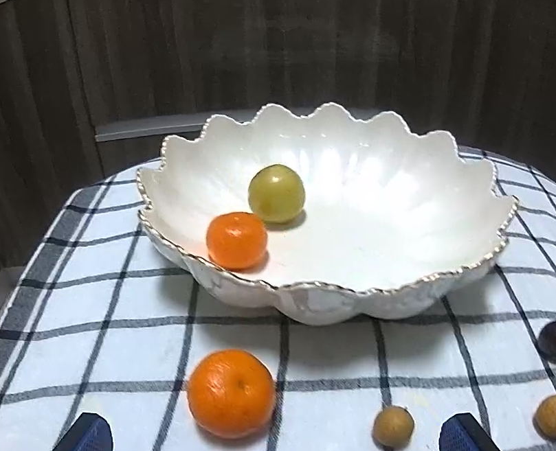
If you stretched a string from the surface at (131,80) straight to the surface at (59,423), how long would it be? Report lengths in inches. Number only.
26.5
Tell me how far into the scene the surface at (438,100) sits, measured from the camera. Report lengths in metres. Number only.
0.753
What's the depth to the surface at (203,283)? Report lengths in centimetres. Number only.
23.5
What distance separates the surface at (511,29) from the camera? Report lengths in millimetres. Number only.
658
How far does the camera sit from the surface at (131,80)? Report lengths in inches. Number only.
28.8
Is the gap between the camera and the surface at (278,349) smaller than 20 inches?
Yes
